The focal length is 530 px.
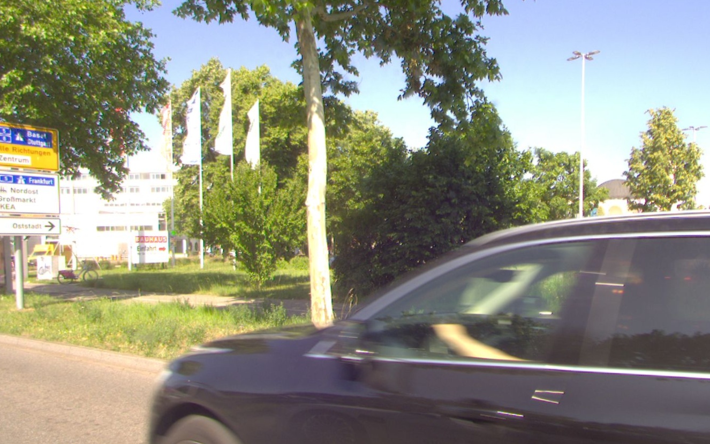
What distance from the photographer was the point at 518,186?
15525 mm

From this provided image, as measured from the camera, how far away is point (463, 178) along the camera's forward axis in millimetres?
13951

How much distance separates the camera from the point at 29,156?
15740mm

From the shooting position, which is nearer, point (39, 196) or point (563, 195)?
point (39, 196)

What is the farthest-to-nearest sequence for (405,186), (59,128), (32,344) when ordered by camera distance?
(59,128) → (405,186) → (32,344)

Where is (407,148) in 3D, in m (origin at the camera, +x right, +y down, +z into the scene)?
(1.74, -2.26, 17.02)

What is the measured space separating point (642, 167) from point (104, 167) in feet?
61.8

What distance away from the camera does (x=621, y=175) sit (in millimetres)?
19840

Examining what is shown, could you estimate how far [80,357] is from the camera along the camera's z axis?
8.82 meters

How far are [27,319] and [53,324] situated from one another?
173cm

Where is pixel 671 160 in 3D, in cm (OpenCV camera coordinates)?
(1154, -218, 1821)

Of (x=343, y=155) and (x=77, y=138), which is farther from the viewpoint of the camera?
(x=343, y=155)

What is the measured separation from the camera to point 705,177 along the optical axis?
18.3 metres

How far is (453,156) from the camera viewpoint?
552 inches

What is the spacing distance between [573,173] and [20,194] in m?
31.1

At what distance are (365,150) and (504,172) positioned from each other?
40.1 feet

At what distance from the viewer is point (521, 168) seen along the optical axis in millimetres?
15514

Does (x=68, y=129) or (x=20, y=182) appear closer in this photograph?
(x=20, y=182)

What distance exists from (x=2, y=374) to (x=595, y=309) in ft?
26.7

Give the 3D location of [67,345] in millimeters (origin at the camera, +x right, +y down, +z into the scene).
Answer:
(-4714, 1987, 9163)

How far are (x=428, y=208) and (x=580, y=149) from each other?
20.8 m

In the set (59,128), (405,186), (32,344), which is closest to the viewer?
(32,344)

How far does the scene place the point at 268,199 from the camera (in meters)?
21.3
